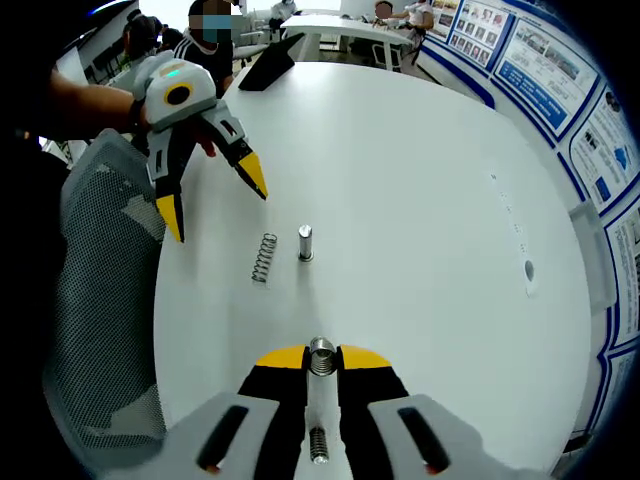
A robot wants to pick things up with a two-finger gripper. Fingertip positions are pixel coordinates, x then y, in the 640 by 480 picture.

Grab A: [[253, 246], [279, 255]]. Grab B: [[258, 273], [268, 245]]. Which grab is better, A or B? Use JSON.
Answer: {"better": "A", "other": "slips"}

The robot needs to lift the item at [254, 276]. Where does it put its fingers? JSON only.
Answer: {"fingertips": [[249, 254], [277, 264]]}

